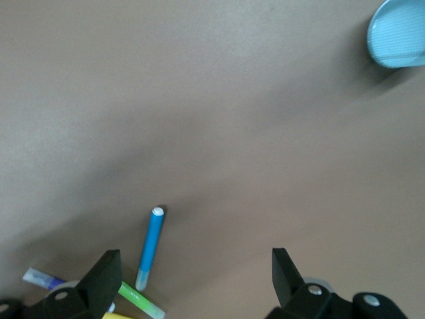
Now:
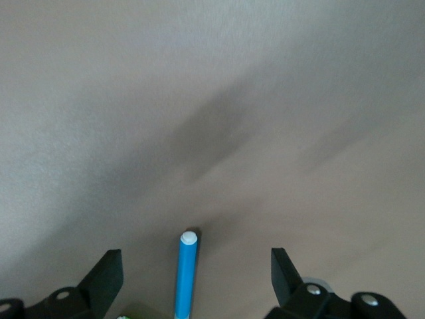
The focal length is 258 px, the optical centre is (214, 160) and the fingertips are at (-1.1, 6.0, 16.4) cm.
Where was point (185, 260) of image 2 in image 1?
[153, 226]
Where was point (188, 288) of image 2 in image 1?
[152, 247]
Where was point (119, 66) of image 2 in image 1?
[133, 95]
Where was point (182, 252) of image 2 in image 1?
[151, 222]
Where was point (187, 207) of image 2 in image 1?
[160, 190]
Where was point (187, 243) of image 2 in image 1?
[157, 214]
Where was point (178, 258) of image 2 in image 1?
[148, 226]
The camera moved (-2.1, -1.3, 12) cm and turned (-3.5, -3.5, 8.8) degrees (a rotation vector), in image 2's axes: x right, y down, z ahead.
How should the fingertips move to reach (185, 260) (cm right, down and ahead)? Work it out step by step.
Same point in image 1: (153, 226)
Lens distortion: small
Without the rotation = (153, 226) rotated by (3.5, 3.5, -8.8) degrees = (179, 216)
Shift in y = 216 - 260 = -44 px
Pixels from centre = 216 - 160 = 56 px
Depth = (focal length · move down - pixels from centre · move ahead) / shift = (258 · (-1.3) - 56 · 12) / (-44) = (-335.4 - 672) / (-44) = -1007.4 / (-44) = 22.9 cm
Right of the camera = (x - centre x) · depth / focal length = (185 - 214) · 22.9 / 258 = -2.6 cm
Down from the camera = (y - centre y) · depth / focal length = (260 - 160) · 22.9 / 258 = 8.9 cm
Offset = (right, down, depth) - fingertips = (-2.6, 8.9, 22.9) - (-1.1, 6.0, 16.4) = (-1.5, 2.9, 6.5) cm
Would closing now pinch that exact spot? no
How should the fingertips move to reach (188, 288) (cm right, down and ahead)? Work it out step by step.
Same point in image 1: (152, 247)
Lens distortion: small
Without the rotation = (152, 247) rotated by (3.5, 3.5, -8.8) degrees = (182, 236)
Shift in y = 236 - 288 = -52 px
Pixels from centre = 236 - 160 = 76 px
Depth = (focal length · move down - pixels from centre · move ahead) / shift = (258 · (-1.3) - 76 · 12) / (-52) = (-335.4 - 912) / (-52) = -1247.4 / (-52) = 24.0 cm
Right of the camera = (x - centre x) · depth / focal length = (188 - 214) · 24.0 / 258 = -2.4 cm
Down from the camera = (y - centre y) · depth / focal length = (288 - 160) · 24.0 / 258 = 11.9 cm
Offset = (right, down, depth) - fingertips = (-2.4, 11.9, 24.0) - (-1.1, 6.0, 16.4) = (-1.3, 5.9, 7.6) cm
Would closing now pinch that exact spot? no
